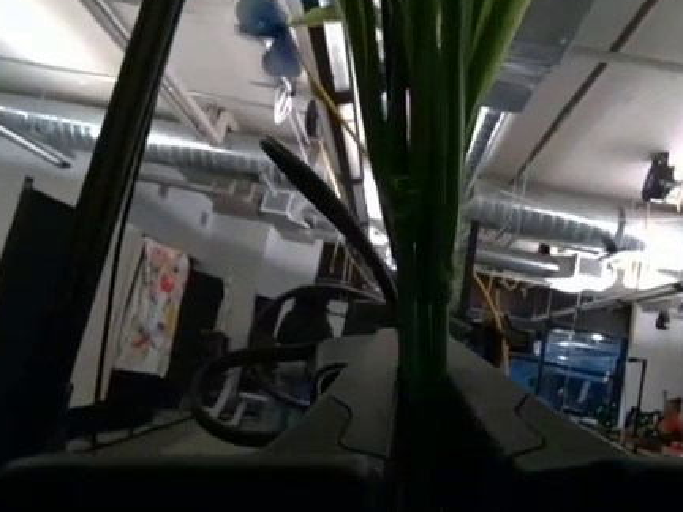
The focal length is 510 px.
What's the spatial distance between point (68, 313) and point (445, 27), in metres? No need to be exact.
0.55 m
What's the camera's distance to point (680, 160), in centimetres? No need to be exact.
351 cm
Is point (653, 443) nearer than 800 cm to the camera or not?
yes
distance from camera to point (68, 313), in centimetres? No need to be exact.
54 cm
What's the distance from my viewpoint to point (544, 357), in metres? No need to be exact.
5.13 m
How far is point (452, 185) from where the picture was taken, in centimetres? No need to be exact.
8 cm
